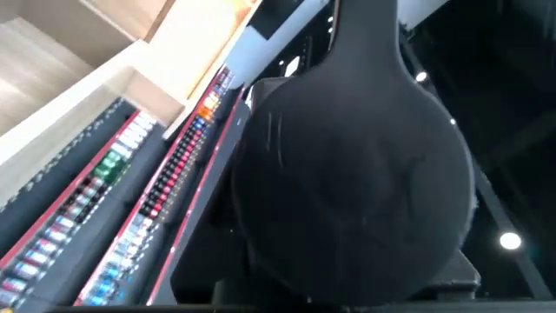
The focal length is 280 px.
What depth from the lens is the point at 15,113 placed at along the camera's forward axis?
543 millimetres

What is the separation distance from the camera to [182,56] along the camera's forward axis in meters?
1.000

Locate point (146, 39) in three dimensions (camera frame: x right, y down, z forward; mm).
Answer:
(-321, -286, 690)

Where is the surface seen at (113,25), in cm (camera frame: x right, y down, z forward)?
(-38.7, -30.8, 66.2)

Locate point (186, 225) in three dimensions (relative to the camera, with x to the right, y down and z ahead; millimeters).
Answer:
(-784, 603, 2442)

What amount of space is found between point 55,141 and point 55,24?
13.67 inches

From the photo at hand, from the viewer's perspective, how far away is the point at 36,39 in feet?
2.133

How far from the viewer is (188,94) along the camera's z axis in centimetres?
90.3

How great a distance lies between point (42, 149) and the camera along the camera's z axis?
1.561 ft

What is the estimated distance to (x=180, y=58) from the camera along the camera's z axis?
0.983m

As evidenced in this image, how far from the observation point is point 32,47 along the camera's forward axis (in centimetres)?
63.3

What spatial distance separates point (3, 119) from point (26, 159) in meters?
0.168

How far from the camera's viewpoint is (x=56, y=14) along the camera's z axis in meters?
0.649

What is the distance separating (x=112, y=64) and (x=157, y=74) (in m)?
0.296

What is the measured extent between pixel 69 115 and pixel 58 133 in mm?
47

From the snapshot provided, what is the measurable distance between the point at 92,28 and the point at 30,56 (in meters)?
0.143

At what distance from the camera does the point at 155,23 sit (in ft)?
2.181
